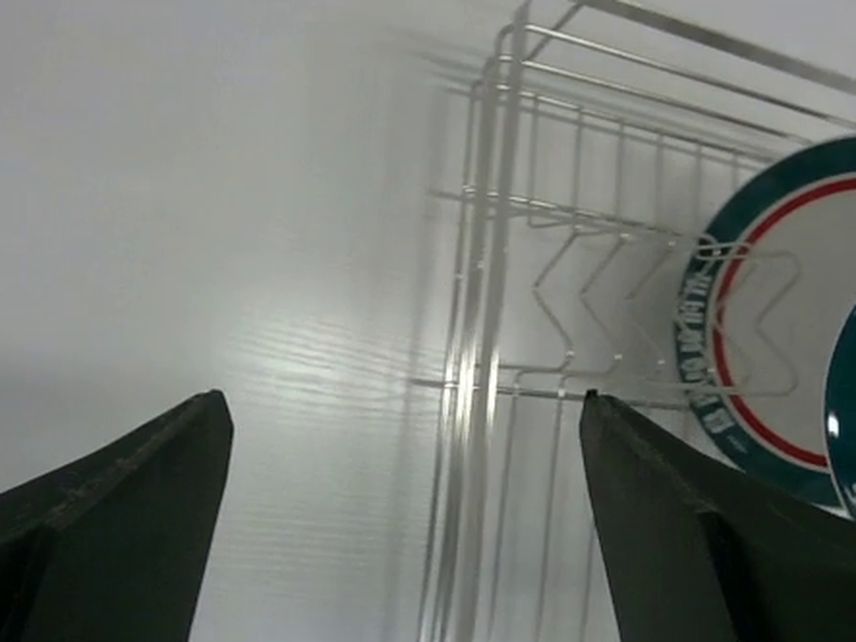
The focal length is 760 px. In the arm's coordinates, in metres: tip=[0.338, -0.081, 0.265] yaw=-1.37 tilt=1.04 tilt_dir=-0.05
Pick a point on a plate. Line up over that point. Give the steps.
Plate: at (826, 217)
Where the gripper would land: (222, 409)
Error right in the image ≈ 0.304 m
Error up in the image ≈ 0.103 m
Image right, in the arm's axes = (cos(yaw), sin(yaw)) = (cos(-1.37), sin(-1.37)) = (0.199, -0.980)
Image up, in the arm's axes = (-sin(yaw), cos(yaw)) = (0.980, 0.199)
Move = error right · image right + error up · image up = 0.304 · (0.199, -0.980) + 0.103 · (0.980, 0.199) = (0.161, -0.277) m
Goal = tip + move = (0.338, -0.081) + (0.161, -0.277) = (0.499, -0.358) m
Distance to move = √(0.161² + (-0.277)²) = 0.320 m
Lined up before moving (within 0.02 m)? 0.320 ≥ 0.02, so no
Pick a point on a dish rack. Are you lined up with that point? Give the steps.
Dish rack: at (619, 116)
Where the gripper would land: (222, 409)
Error right in the image ≈ 0.240 m
Error up in the image ≈ 0.185 m
Image right, in the arm's axes = (cos(yaw), sin(yaw)) = (cos(-1.37), sin(-1.37)) = (0.199, -0.980)
Image up, in the arm's axes = (-sin(yaw), cos(yaw)) = (0.980, 0.199)
Move = error right · image right + error up · image up = 0.240 · (0.199, -0.980) + 0.185 · (0.980, 0.199) = (0.229, -0.198) m
Goal = tip + move = (0.338, -0.081) + (0.229, -0.198) = (0.567, -0.279) m
Distance to move = √(0.229² + (-0.198)²) = 0.303 m
Lined up (within 0.02 m)? 0.303 ≥ 0.02, so no
